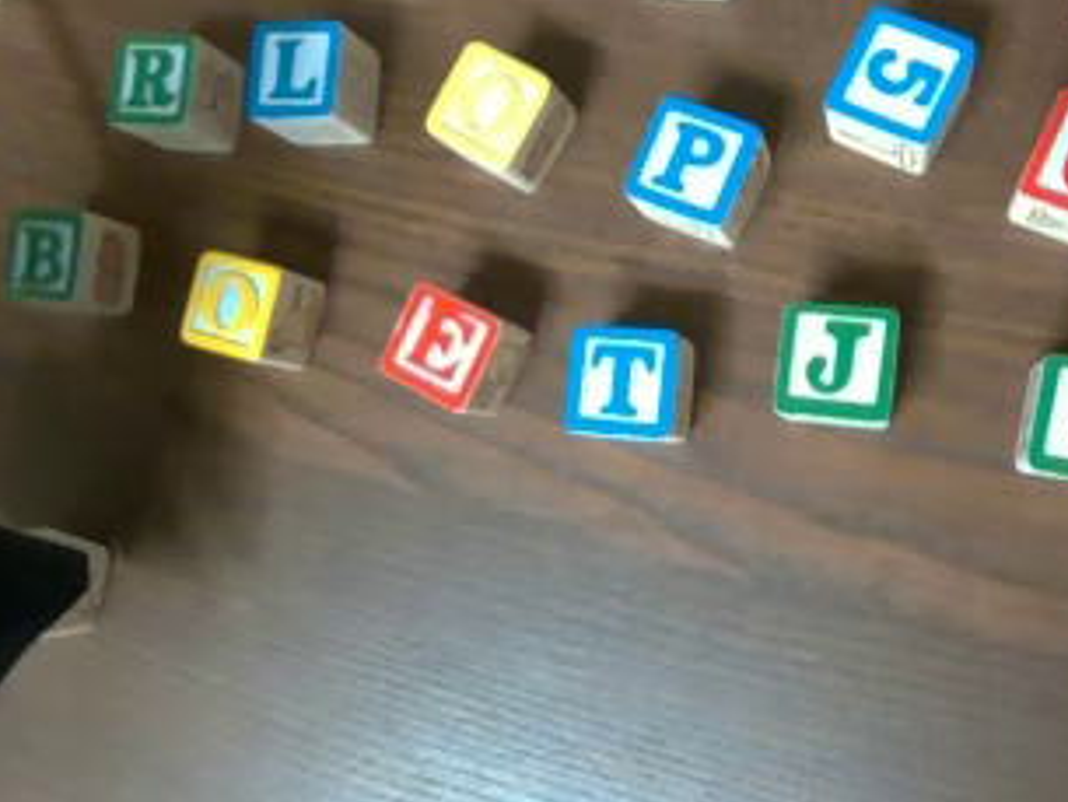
Input: What would you say the width of the yellow block at pixel column 495, row 99 is?
A) 4.7 inches
B) 1.9 inches
C) 1.2 inches
D) 3.0 inches
Output: C
